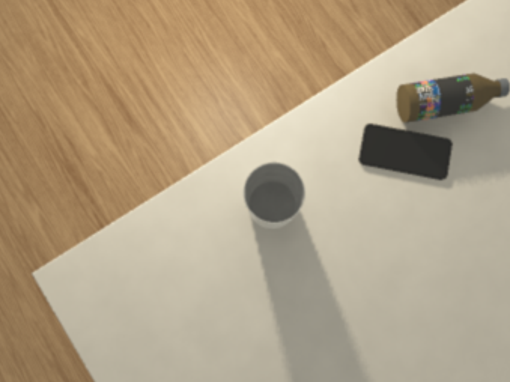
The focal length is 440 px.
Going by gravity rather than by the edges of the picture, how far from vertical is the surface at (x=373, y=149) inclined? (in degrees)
About 90 degrees.
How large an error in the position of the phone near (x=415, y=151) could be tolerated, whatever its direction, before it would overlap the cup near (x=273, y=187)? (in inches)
About 4.8 in.
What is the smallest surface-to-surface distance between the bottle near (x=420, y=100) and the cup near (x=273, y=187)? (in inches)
About 8.3 in.
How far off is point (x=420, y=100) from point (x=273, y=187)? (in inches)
About 10.5 in.
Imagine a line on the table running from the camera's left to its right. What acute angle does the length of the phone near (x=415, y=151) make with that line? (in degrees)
About 11 degrees.
